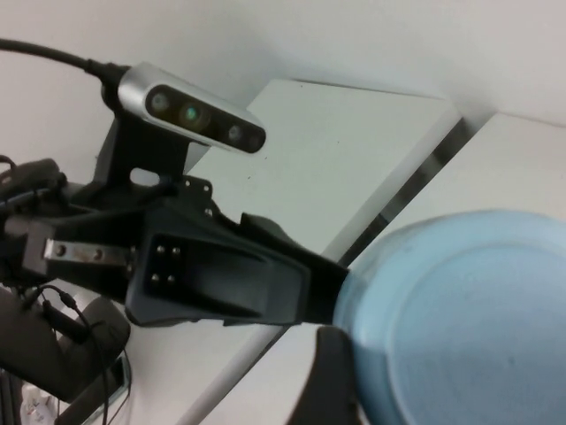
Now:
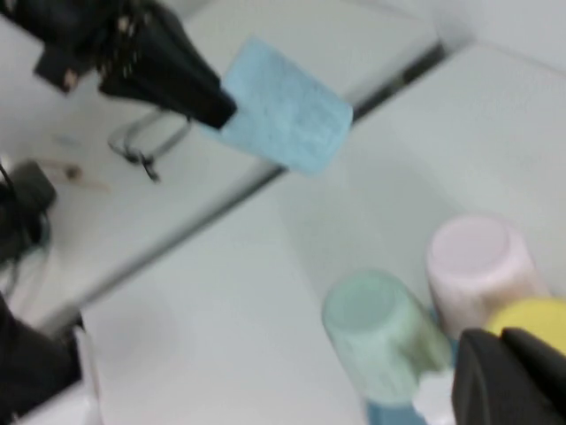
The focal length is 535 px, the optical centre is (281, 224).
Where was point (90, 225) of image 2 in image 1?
[165, 355]
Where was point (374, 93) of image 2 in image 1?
[410, 178]
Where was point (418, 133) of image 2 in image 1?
[463, 209]
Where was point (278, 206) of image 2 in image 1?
hidden
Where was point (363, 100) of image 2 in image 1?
[403, 183]
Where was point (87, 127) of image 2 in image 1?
hidden
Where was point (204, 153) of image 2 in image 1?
hidden
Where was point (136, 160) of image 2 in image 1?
hidden
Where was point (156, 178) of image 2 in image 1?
hidden
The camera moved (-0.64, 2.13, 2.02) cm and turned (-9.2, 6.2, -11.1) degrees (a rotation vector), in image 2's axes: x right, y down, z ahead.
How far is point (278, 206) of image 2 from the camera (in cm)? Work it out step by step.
Match in image 1: hidden, so can't triangulate
Estimated depth ≈ 68.6 cm
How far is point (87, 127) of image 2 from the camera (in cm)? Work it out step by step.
Match in image 1: hidden, so can't triangulate
Estimated depth ≈ 107.9 cm
